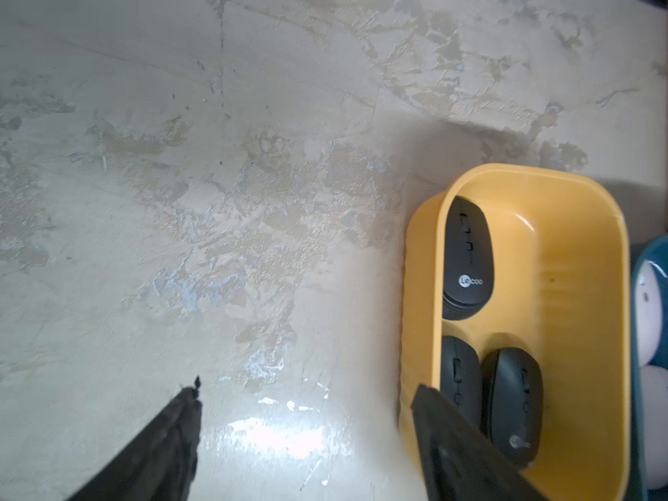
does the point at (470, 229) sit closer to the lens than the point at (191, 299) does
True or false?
False
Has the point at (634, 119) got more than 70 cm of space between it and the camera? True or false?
False
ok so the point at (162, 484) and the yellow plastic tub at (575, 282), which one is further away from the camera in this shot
The yellow plastic tub at (575, 282) is more distant.
